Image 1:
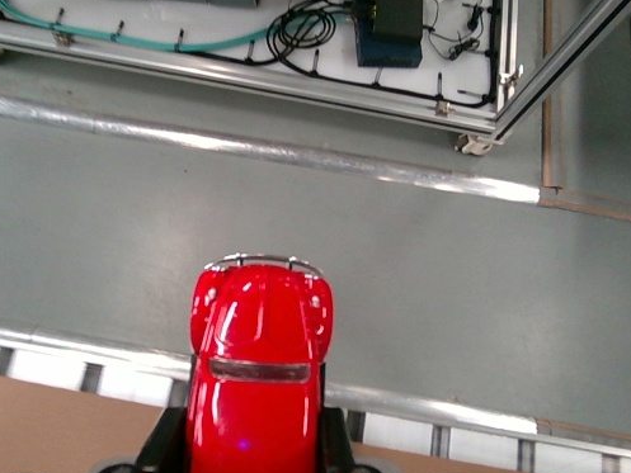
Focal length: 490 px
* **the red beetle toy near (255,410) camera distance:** 13 cm
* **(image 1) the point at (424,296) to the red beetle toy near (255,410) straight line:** 93 cm
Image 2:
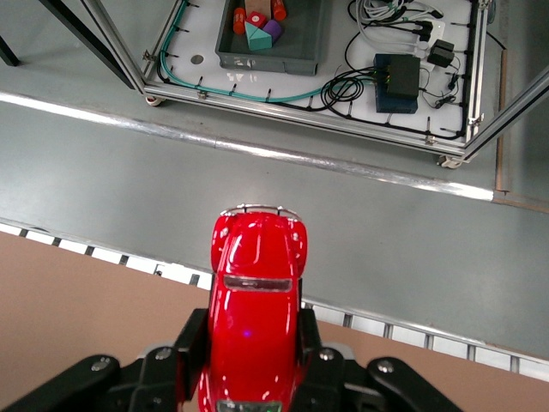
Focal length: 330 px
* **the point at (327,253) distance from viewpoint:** 110 cm
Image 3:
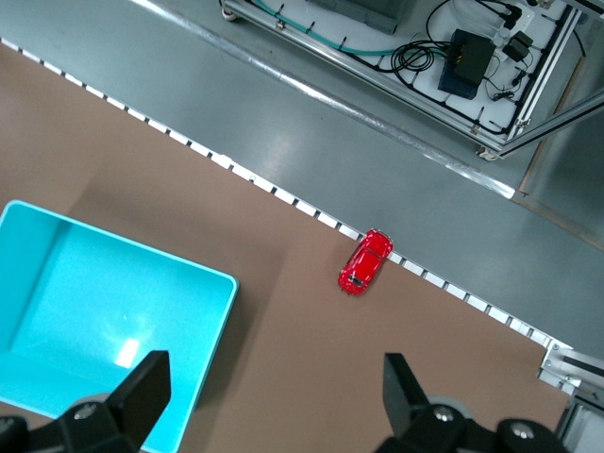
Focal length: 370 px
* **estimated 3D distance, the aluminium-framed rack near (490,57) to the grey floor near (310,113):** 65 cm
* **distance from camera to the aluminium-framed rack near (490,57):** 125 cm
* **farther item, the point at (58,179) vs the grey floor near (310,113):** the grey floor near (310,113)
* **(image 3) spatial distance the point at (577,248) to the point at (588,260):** 6 cm
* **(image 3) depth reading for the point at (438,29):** 132 cm
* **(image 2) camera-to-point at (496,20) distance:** 137 cm
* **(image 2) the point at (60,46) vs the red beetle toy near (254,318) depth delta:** 125 cm
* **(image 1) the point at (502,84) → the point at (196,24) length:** 66 cm
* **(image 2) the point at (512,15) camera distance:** 137 cm
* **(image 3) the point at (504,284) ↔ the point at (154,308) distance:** 126 cm
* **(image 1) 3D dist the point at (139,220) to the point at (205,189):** 15 cm
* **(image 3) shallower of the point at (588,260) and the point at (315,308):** the point at (315,308)
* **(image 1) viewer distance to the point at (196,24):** 104 cm
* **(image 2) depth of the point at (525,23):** 136 cm
